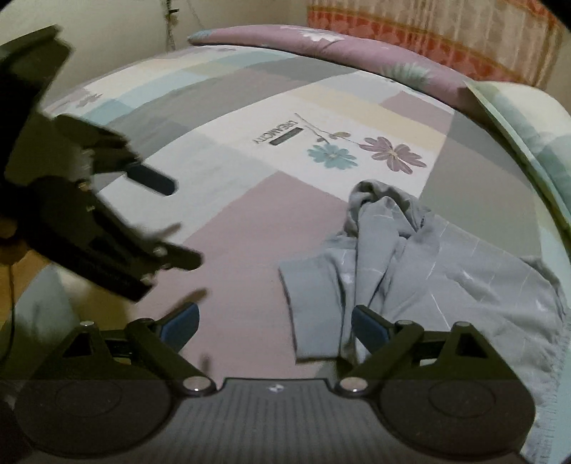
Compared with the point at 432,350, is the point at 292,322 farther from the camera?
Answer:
Yes
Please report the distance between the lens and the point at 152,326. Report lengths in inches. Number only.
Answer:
3.5
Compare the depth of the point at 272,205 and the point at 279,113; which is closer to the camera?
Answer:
point at 272,205
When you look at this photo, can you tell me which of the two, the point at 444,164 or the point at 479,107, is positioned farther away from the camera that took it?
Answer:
point at 479,107
